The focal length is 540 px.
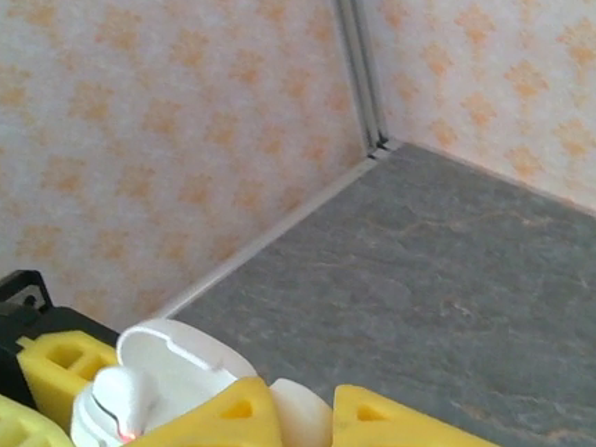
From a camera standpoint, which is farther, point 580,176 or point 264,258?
point 264,258

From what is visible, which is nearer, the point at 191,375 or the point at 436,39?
the point at 191,375

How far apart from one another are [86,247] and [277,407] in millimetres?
703

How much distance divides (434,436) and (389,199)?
748 mm

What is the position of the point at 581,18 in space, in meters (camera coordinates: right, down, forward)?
(0.302, -0.218, 0.558)

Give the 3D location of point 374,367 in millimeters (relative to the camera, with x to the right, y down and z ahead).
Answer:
(85, 160, 606)

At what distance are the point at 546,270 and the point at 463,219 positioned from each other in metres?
0.136

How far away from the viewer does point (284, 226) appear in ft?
2.721

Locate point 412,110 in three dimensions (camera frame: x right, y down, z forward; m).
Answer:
(0.186, -0.183, 0.865)

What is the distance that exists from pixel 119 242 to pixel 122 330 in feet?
0.478

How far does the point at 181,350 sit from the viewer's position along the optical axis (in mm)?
152

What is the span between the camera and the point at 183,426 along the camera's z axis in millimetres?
76

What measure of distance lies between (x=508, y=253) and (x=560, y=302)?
0.092 m

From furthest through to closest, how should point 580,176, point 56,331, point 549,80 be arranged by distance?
point 580,176, point 549,80, point 56,331

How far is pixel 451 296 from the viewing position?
648 millimetres

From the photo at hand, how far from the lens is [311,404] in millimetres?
91

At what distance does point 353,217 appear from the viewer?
80.0cm

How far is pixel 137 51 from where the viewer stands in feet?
2.185

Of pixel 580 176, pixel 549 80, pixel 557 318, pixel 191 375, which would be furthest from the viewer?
pixel 580 176

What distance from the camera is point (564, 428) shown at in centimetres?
50.1

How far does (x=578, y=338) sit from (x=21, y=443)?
56.1 cm

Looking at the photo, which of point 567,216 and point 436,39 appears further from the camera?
point 436,39

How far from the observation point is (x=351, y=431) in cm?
7.4
